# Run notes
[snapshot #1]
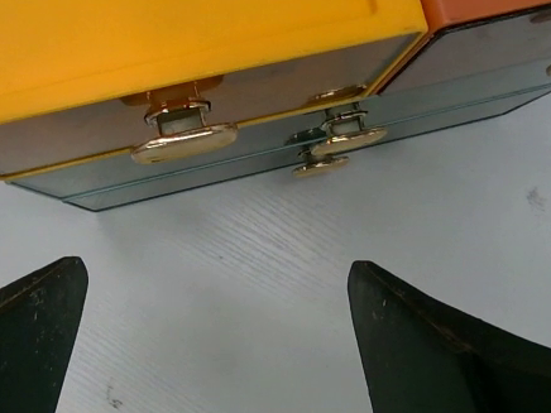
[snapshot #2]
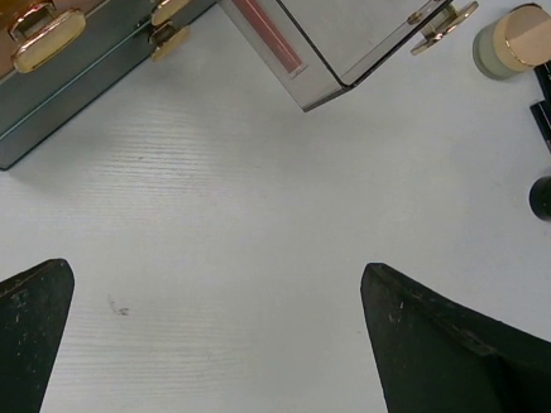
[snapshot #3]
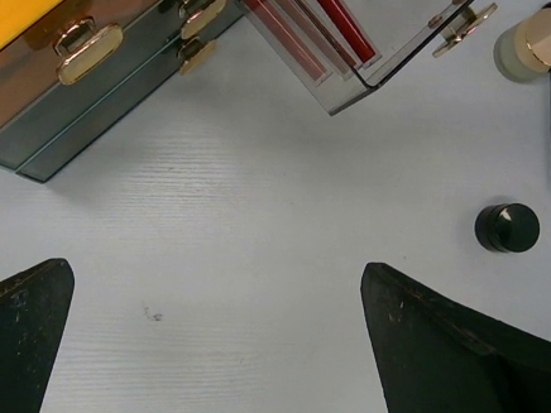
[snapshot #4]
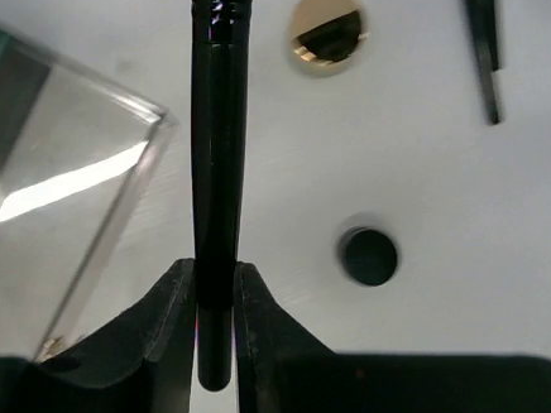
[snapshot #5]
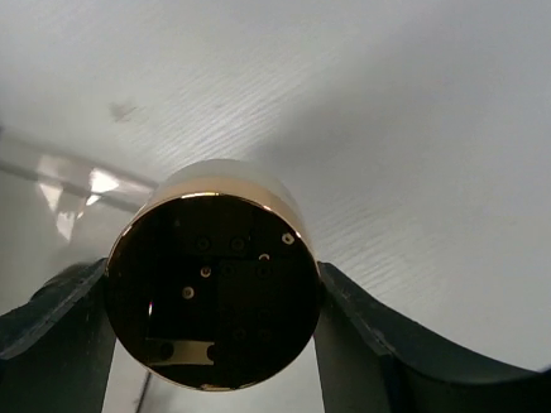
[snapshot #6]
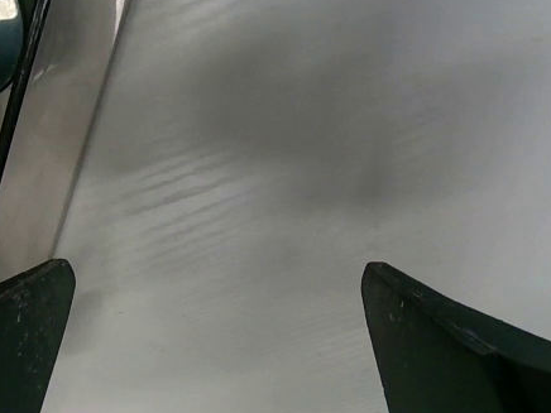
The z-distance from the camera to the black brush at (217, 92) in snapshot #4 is 12 cm.
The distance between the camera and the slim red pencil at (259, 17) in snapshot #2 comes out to 26 cm.
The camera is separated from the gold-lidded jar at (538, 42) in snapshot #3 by 46 cm.
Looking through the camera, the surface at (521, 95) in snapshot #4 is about 43 cm away.
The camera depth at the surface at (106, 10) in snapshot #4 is 40 cm.
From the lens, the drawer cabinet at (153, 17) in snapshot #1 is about 14 cm away.
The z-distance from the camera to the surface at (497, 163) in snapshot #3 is 50 cm.
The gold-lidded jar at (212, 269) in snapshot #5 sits 13 cm from the camera.
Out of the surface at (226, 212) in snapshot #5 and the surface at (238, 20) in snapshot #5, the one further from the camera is the surface at (238, 20) in snapshot #5.
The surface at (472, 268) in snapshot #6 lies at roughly 19 cm from the camera.
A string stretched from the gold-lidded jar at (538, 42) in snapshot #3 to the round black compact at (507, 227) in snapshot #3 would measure 17 cm.
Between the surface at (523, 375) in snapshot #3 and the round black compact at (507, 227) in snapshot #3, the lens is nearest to the surface at (523, 375) in snapshot #3.
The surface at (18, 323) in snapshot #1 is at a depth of 10 cm.
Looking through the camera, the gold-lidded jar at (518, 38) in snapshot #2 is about 46 cm away.
